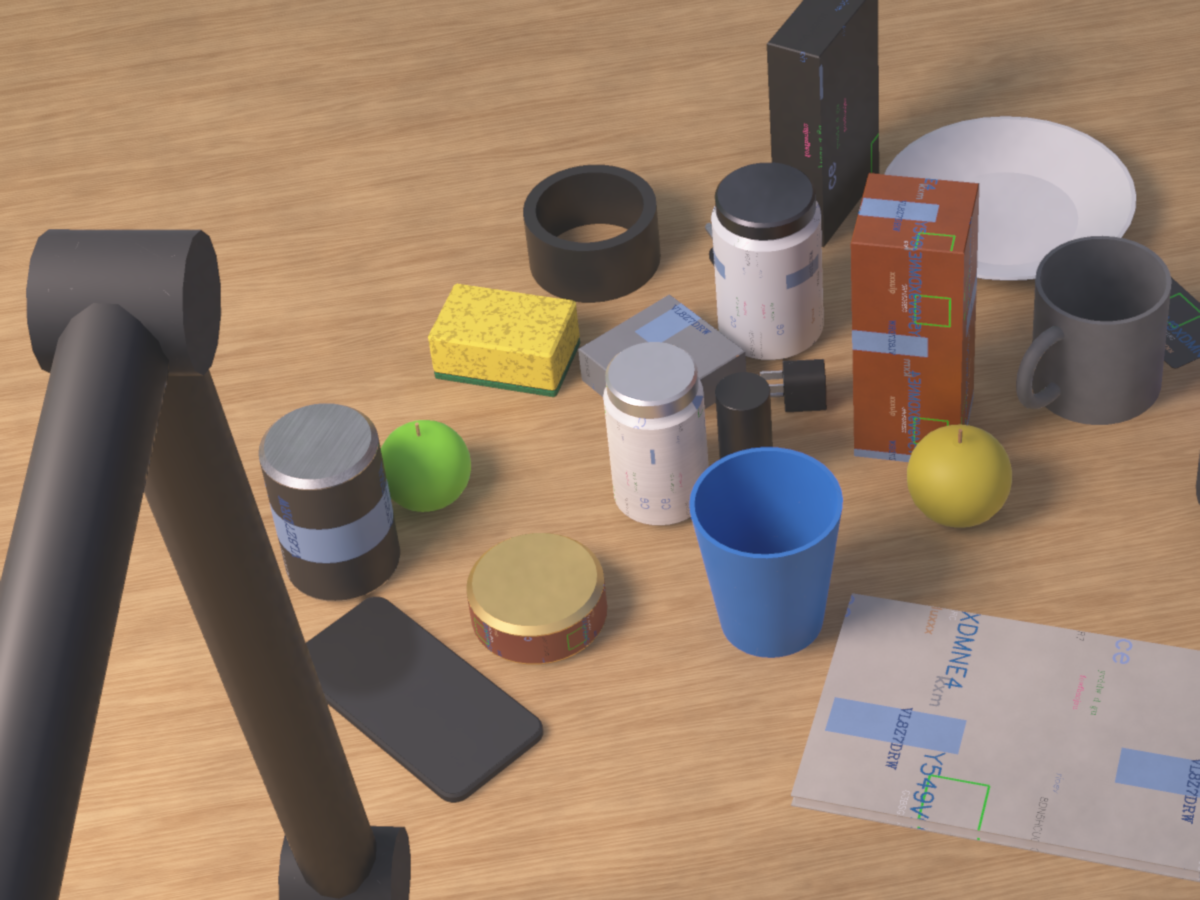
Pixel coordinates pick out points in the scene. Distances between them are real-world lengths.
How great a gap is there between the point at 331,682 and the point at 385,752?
6.1 cm

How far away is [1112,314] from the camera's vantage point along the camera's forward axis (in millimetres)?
1779

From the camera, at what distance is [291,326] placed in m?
1.871

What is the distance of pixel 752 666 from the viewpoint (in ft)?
5.310

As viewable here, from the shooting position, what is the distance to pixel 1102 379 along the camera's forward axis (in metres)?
1.711

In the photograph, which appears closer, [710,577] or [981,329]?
[710,577]

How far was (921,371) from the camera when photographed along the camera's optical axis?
65.71 inches

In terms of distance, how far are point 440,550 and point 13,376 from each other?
1.180 ft

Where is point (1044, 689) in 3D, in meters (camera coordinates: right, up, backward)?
(0.263, -0.141, -1.575)

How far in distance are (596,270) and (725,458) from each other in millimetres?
287

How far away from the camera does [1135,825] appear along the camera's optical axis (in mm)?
1501

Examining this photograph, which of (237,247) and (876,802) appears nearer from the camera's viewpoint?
(876,802)

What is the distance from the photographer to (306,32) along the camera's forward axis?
2.118 meters

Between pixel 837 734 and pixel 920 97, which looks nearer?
pixel 837 734

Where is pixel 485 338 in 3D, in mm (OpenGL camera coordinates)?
(-77, 75, -1787)

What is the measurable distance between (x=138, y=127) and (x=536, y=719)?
68.8 cm

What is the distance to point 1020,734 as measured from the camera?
1553 millimetres

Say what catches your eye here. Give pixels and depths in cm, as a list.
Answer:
- plate [1026,186]: 190.9 cm
- phone [420,700]: 161.0 cm
